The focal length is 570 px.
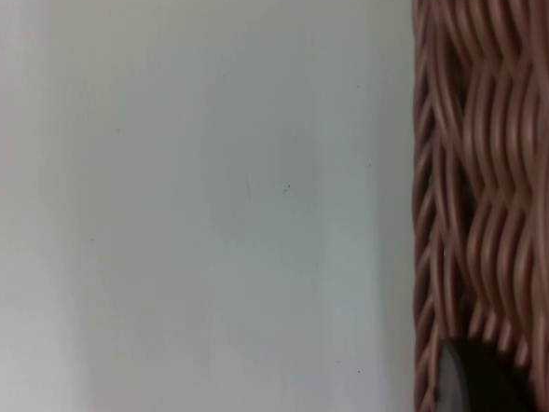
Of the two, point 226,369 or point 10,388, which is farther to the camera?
point 226,369

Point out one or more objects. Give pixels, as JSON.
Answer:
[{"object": "woven wall", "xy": [488, 173]}]

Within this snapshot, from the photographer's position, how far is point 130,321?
0.737 feet

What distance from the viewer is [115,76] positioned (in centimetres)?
21.7

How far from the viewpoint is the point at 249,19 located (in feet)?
0.766

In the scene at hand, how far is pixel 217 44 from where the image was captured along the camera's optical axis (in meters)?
0.230

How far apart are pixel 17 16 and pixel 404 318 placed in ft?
0.670

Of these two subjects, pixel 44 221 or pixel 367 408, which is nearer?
pixel 44 221

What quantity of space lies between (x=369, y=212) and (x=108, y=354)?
0.126m

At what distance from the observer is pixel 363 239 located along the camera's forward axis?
259 mm

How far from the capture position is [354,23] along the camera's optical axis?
0.250 m

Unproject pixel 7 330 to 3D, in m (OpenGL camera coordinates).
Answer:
(-0.097, -0.045, -0.209)

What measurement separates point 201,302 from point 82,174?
0.226 feet

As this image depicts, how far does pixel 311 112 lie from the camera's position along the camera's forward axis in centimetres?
24.6

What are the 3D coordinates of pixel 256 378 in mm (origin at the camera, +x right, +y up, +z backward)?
(-8, -75, -245)

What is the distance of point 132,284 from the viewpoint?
224 mm

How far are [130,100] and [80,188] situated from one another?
38 mm

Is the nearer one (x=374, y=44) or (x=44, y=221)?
(x=44, y=221)
